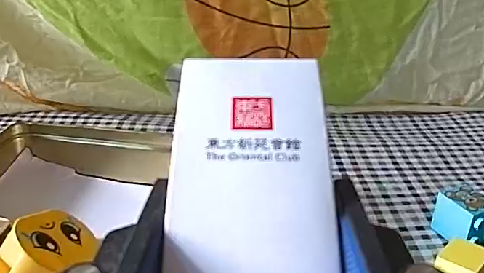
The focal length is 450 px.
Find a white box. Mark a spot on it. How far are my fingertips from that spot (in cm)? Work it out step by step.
Where the fingertips would meet: at (251, 194), depth: about 13.1 cm
White box: at (251, 272), depth: about 9.0 cm
Ahead = object depth - fingertip depth = 9.0 - 13.1 = -4.1 cm
Right of the fingertips: about 0.0 cm
Down from the fingertips: about 0.7 cm
Straight-line distance = sqrt(ahead^2 + right^2 + down^2) = sqrt((-4.1)^2 + 0.0^2 + 0.7^2) = 4.2 cm
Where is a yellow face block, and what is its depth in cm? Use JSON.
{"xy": [465, 259], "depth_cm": 23.0}
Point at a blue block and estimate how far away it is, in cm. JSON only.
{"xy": [465, 212], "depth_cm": 27.2}
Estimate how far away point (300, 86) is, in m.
0.123
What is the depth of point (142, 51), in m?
0.465
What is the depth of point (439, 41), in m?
0.496
